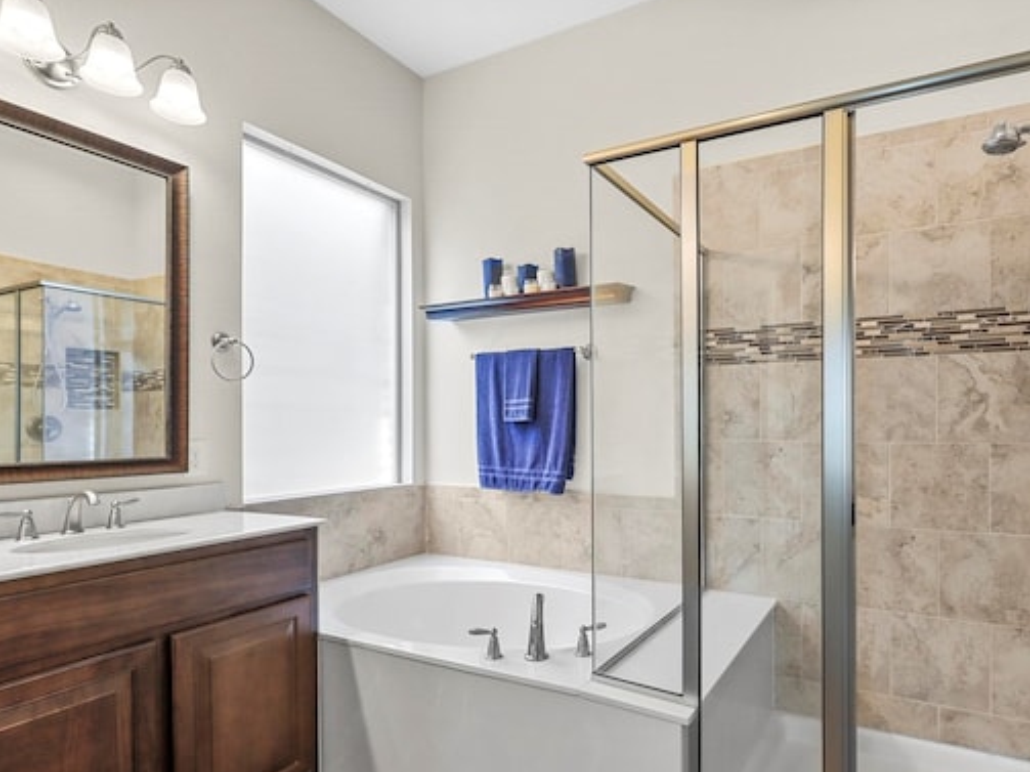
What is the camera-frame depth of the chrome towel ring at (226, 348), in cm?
215.9
